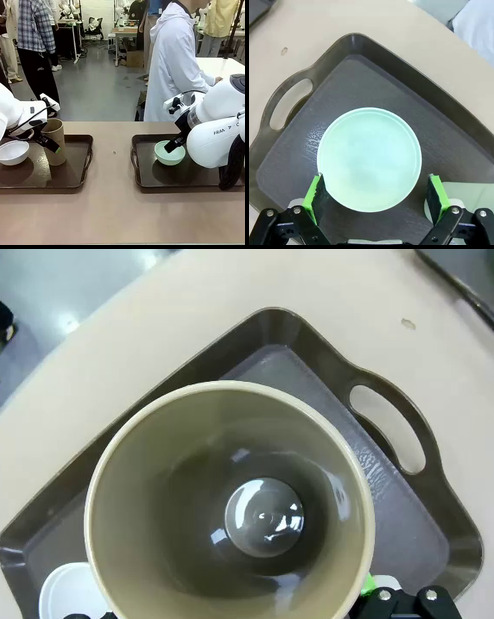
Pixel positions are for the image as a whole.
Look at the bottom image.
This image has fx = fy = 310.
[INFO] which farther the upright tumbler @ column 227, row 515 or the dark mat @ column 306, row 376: dark mat
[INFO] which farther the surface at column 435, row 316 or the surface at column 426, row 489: surface at column 435, row 316
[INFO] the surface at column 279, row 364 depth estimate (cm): 27
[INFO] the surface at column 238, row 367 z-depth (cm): 27
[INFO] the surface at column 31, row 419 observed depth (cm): 27
